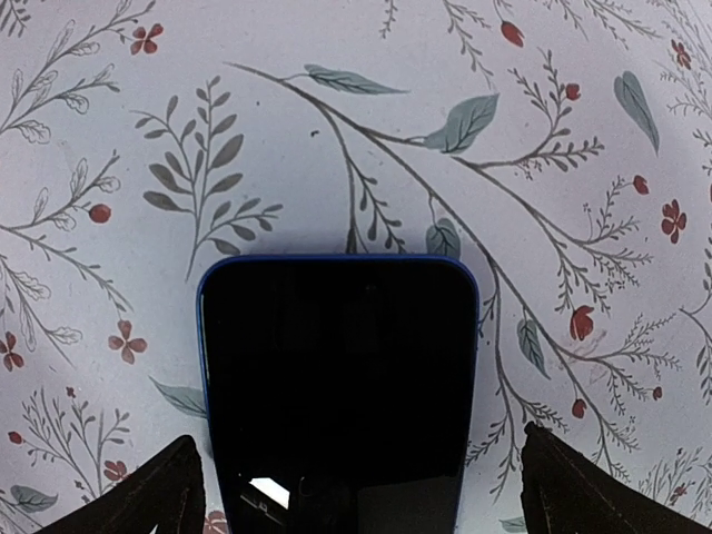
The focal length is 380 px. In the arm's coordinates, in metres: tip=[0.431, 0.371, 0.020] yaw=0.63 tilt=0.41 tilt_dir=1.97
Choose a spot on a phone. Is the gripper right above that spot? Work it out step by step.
Phone: at (339, 356)
Spot straight below the gripper: (360, 450)
Gap right in the picture ~ -0.004 m
Gap up in the picture ~ 0.029 m
Picture right, in the arm's axes = (cos(yaw), sin(yaw)) = (cos(0.63), sin(0.63)) = (0.808, 0.589)
Picture up, in the arm's axes = (-sin(yaw), cos(yaw)) = (-0.589, 0.808)
Move = gap right * picture right + gap up * picture up = -0.004 * (0.808, 0.589) + 0.029 * (-0.589, 0.808) = (-0.020, 0.021) m
Goal = tip + move = (0.431, 0.371) + (-0.020, 0.021) = (0.411, 0.392) m
Distance to move = sqrt((-0.020)**2 + 0.021**2) = 0.029 m
Lined up (within 0.02 m)? 0.029 >= 0.02, so no
